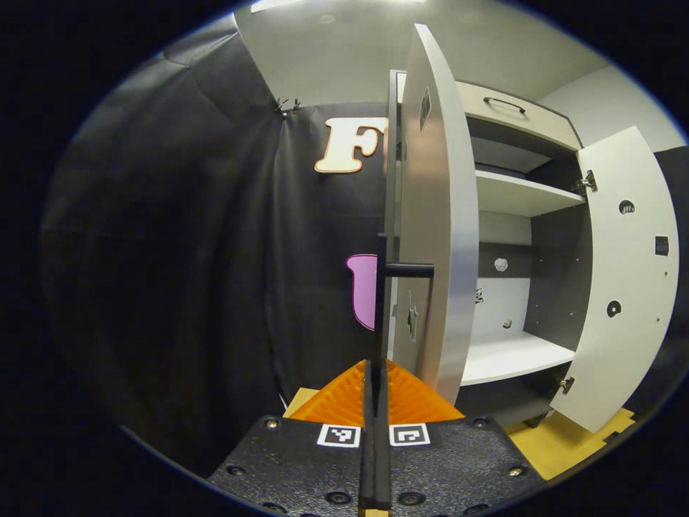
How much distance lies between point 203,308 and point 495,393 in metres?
0.856

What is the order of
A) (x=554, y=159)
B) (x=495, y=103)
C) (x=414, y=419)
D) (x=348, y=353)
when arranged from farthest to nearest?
(x=348, y=353), (x=554, y=159), (x=495, y=103), (x=414, y=419)

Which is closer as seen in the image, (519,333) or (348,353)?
(519,333)

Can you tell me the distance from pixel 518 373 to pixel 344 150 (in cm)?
92.4

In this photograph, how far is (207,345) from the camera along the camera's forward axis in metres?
0.457

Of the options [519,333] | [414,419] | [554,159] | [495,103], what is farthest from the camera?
[519,333]

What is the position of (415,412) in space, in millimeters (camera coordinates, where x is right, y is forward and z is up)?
(28, 74, -76)

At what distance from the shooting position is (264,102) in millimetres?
594

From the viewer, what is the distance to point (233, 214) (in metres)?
0.588

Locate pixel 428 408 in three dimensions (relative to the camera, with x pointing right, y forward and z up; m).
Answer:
(0.034, 0.076, -0.076)

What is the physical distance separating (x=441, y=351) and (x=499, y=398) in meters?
0.662

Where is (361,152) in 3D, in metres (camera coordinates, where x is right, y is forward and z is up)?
(0.050, 0.754, 0.437)

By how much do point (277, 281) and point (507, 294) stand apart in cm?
78.0

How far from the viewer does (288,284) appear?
0.793 meters

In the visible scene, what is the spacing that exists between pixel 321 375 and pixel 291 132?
1120 millimetres

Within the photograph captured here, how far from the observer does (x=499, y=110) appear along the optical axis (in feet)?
1.014

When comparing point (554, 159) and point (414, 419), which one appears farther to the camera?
point (554, 159)

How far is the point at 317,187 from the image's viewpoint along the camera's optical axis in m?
0.780

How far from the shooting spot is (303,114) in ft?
2.641

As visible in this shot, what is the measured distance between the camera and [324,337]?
79.1 centimetres

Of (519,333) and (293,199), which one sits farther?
(293,199)

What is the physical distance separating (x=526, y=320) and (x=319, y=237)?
2.578 ft

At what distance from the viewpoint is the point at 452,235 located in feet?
0.326
